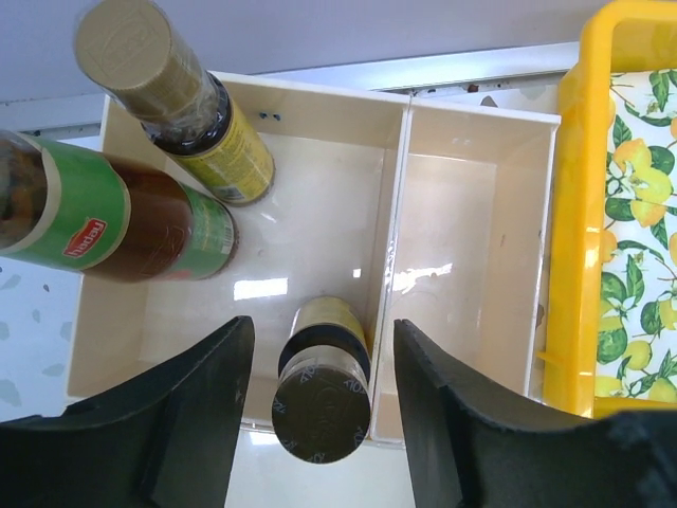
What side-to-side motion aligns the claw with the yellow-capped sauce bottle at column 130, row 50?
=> Left: 5.5 cm.
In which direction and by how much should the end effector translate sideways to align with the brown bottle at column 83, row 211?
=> Left: 7.2 cm.
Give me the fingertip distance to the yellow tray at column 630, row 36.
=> 23.3 cm.
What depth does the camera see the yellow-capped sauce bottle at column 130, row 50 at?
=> 12.1 cm.
